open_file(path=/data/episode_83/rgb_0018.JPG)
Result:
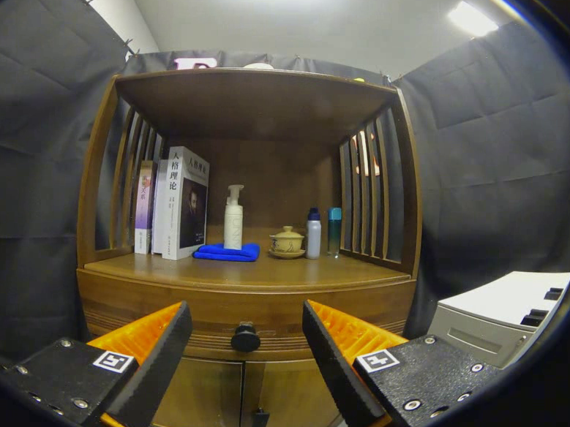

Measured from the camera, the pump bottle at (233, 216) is 54.8 centimeters away.
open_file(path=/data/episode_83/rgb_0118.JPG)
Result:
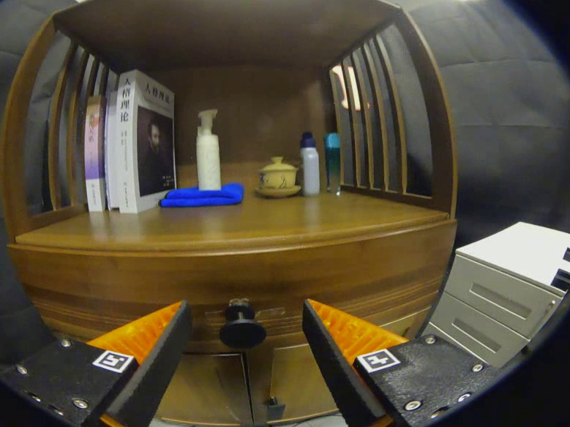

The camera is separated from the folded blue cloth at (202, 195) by 36.4 centimeters.
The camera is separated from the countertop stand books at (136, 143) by 29.9 centimeters.
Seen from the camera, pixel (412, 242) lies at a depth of 23.2 centimeters.
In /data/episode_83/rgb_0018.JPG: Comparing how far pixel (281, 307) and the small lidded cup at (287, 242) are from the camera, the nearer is pixel (281, 307).
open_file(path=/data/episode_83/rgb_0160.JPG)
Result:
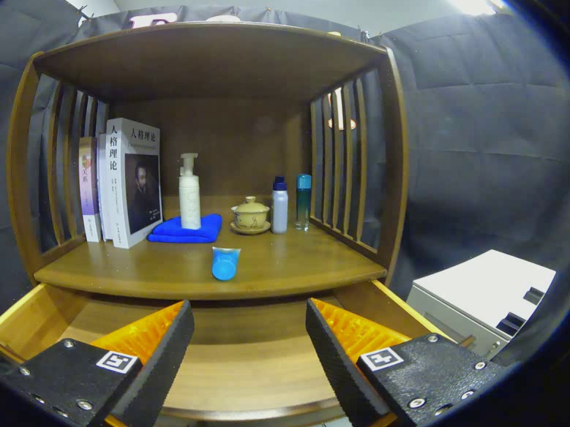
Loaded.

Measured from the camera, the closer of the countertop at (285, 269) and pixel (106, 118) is the countertop at (285, 269).
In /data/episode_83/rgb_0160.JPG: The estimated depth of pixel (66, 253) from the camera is 28.0 centimeters.
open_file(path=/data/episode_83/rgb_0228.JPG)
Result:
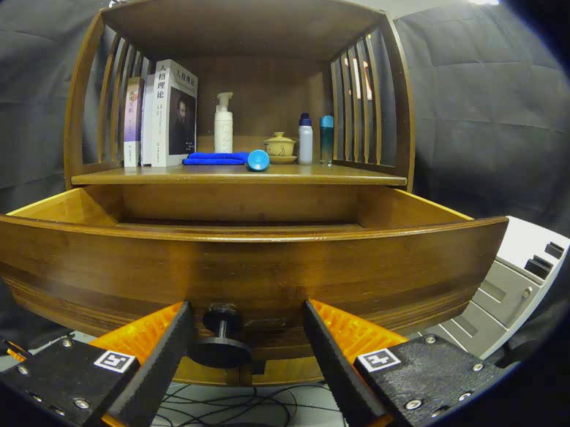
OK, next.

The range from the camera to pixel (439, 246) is 16.0 centimeters.
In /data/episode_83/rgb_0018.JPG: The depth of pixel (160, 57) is 96.5 centimeters.
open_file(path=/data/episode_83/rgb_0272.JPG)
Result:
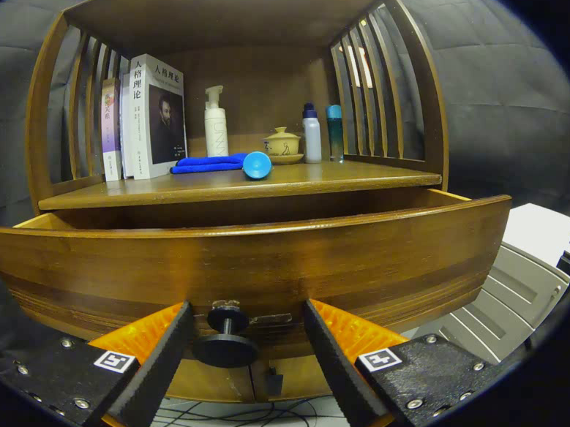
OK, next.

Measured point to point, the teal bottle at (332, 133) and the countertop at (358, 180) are 29.3 centimeters apart.
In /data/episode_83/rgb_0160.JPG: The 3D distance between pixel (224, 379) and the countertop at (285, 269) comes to 19.7 centimeters.
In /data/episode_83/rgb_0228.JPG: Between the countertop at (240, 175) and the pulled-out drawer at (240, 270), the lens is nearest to the pulled-out drawer.
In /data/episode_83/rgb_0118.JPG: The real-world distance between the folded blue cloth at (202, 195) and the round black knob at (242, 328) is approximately 26.8 centimeters.
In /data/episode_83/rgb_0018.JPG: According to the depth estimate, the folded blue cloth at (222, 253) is 47.5 centimeters from the camera.
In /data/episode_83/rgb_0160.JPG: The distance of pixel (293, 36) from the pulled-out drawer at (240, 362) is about 51.3 centimeters.
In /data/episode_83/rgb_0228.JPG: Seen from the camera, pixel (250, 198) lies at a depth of 43.8 centimeters.
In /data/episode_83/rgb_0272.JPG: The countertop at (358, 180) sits 24.5 centimeters from the camera.
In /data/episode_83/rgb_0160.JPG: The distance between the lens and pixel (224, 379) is 22.2 centimeters.
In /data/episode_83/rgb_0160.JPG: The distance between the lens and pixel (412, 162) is 102.2 centimeters.
